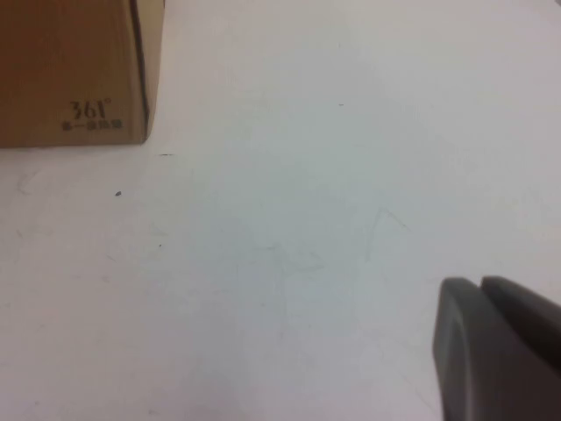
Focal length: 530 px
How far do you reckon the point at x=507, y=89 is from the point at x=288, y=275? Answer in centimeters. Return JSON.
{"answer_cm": 29.0}
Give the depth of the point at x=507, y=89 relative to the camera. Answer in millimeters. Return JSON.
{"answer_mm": 451}
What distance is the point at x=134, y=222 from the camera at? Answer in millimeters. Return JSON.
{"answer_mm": 305}
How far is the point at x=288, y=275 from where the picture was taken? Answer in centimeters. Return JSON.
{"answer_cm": 28.2}
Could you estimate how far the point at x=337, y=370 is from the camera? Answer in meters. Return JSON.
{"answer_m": 0.242}
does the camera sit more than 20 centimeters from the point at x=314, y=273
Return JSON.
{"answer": true}
